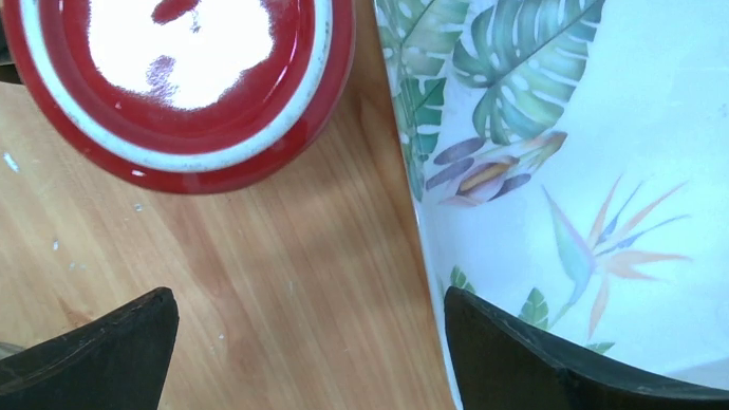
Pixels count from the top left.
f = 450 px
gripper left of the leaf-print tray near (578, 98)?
yep
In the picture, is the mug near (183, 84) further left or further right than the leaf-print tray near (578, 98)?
left
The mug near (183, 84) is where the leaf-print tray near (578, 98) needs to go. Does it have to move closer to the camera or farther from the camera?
closer
